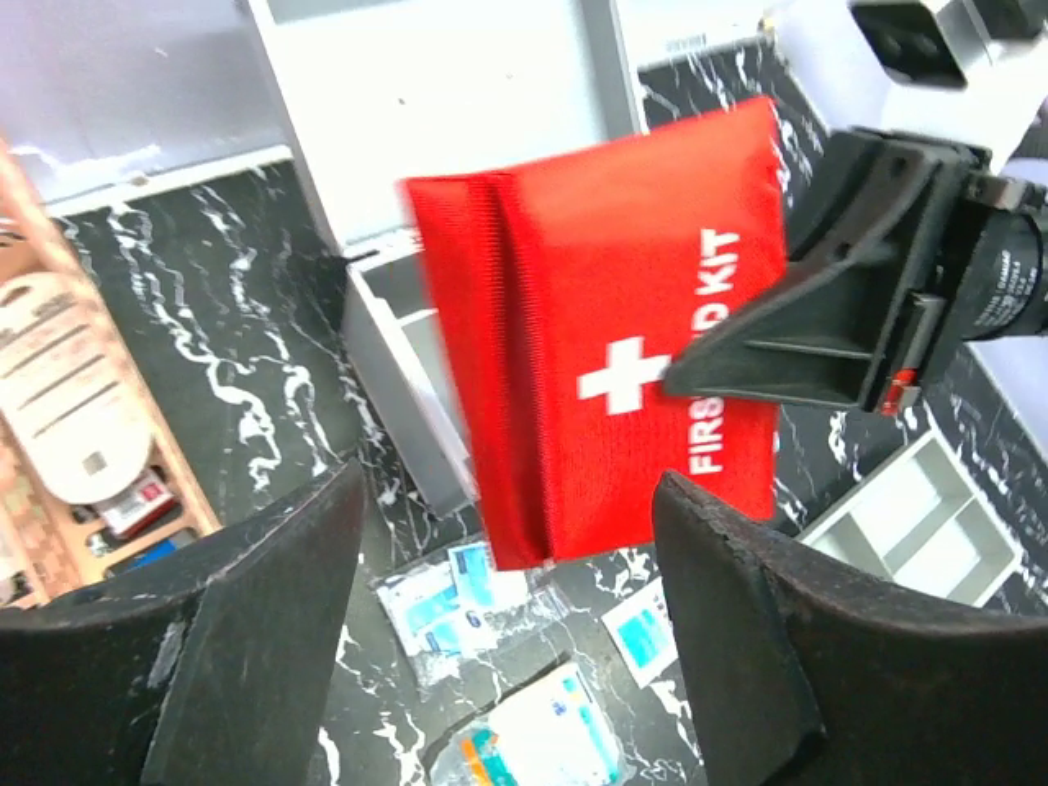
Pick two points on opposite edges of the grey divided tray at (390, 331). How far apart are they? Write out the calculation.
Physical span ~ 19.2 cm
Edge pixels: (369, 243), (437, 515)
Span in pixels = sqrt((437 - 369)**2 + (515 - 243)**2) = 280 px
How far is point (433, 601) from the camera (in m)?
0.447
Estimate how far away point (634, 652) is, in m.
0.487
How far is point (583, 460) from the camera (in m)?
0.265
